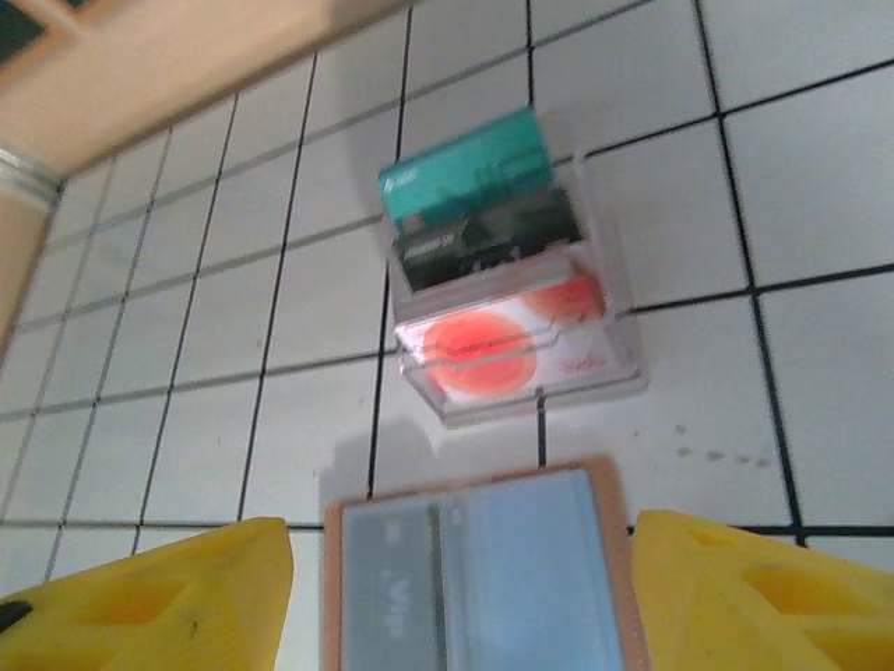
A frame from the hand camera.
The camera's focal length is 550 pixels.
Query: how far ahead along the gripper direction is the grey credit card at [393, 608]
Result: The grey credit card at [393, 608] is 112 millimetres ahead.
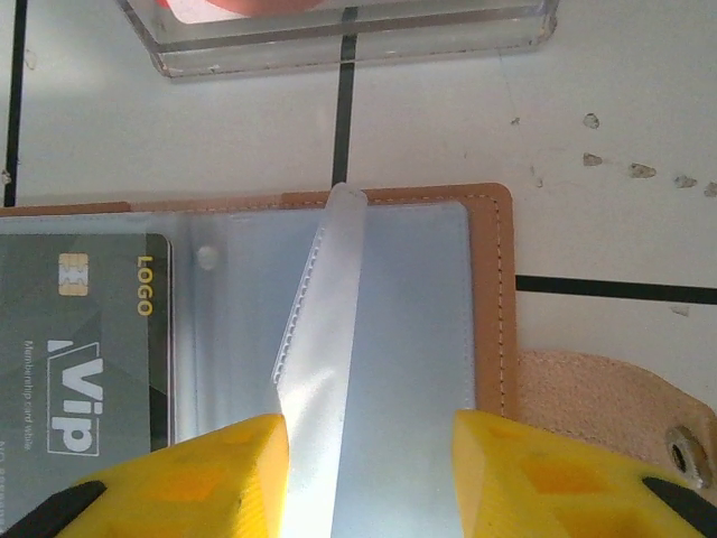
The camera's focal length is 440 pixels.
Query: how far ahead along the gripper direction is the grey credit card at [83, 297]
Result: The grey credit card at [83, 297] is 34 millimetres ahead.
